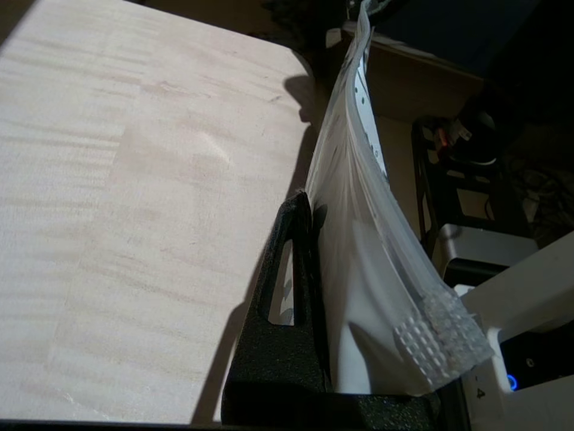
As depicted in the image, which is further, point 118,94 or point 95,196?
point 118,94

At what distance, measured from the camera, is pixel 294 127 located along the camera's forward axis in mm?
271

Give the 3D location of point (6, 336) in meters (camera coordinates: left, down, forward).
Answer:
(0.110, 0.048, 0.148)

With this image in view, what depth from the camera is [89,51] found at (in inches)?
9.79

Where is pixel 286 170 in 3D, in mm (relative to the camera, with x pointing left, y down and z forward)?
(0, -29, 247)

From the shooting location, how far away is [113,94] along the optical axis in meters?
0.235

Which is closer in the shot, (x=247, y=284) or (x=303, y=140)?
(x=247, y=284)

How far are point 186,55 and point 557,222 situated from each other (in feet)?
5.650

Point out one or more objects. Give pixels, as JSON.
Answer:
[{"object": "bag", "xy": [365, 239]}]

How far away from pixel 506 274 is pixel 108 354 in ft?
1.209

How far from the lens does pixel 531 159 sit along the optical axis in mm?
1742

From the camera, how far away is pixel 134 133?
0.224 meters

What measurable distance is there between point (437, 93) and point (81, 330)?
1.478 metres

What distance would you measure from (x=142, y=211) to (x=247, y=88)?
0.417 feet

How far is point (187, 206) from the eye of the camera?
20.8cm

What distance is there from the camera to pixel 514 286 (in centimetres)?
37.5

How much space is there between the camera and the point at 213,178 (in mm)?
224

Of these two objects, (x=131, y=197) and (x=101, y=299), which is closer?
(x=101, y=299)
